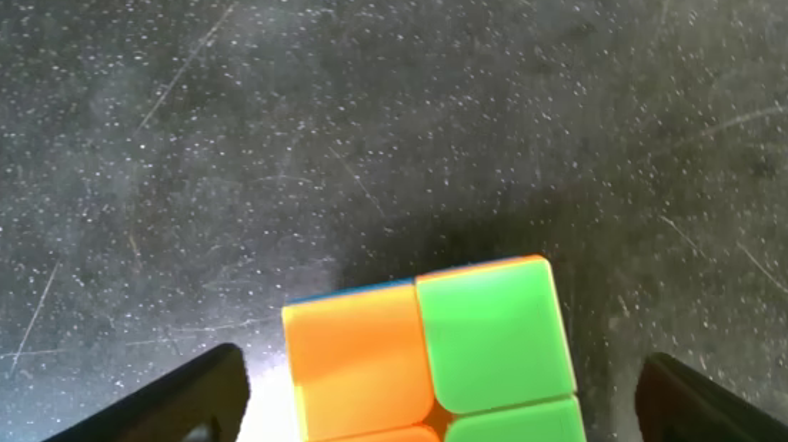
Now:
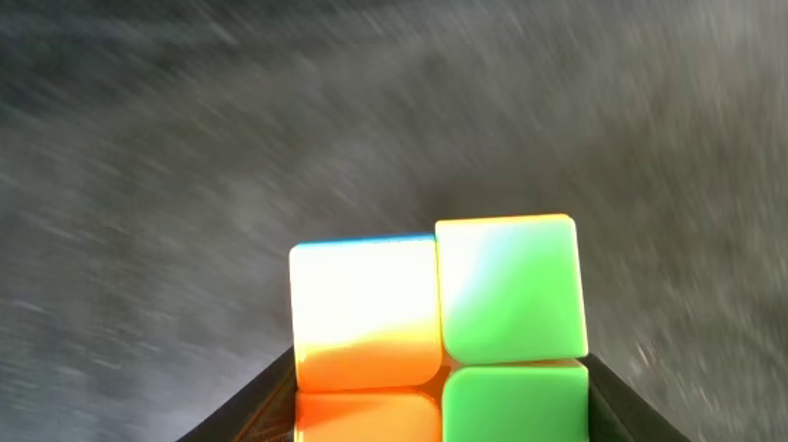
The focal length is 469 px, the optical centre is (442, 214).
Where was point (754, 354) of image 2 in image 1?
[777, 314]
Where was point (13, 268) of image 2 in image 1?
out of view
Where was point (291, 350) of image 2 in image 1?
on the gripper
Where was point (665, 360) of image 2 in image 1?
[653, 316]
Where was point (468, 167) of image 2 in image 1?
[402, 48]
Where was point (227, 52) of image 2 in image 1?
out of view
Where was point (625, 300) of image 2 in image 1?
[604, 233]
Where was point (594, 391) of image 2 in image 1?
on the gripper
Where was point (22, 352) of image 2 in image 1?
out of view
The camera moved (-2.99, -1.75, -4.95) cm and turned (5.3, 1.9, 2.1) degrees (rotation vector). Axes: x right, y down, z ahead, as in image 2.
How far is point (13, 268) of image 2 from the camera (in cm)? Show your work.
In image 1: out of view, so can't triangulate
Depth ≈ 18.8 cm
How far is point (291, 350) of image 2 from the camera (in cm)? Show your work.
In image 1: it moves with the camera, so can't triangulate
Depth ≈ 9.3 cm
